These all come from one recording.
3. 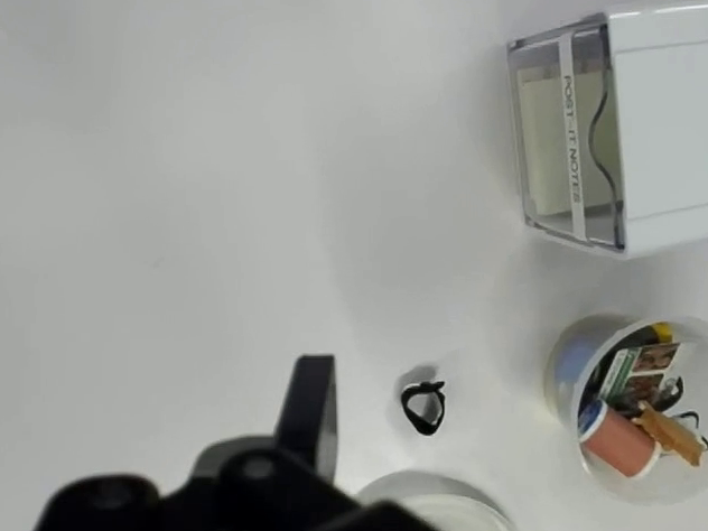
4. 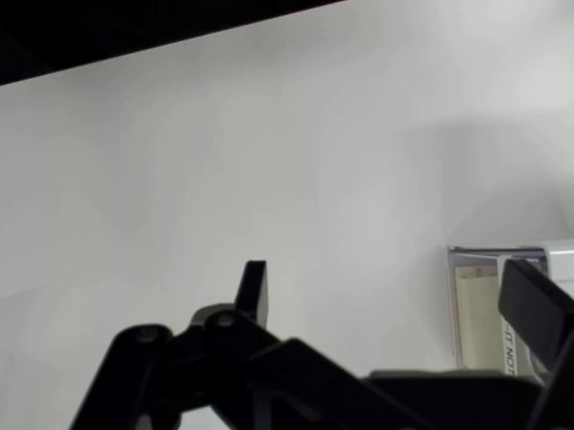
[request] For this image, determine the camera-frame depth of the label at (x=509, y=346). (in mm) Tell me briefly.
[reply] Close to 256 millimeters.
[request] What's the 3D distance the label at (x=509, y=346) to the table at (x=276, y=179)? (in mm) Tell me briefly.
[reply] approx 207 millimeters
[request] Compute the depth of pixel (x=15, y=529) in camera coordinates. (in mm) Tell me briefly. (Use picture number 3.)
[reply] Maybe 491 millimeters.
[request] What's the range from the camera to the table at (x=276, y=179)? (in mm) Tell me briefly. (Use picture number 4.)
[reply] The depth is 362 millimeters.
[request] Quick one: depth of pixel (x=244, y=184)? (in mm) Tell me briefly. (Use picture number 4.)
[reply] The depth is 361 millimeters.
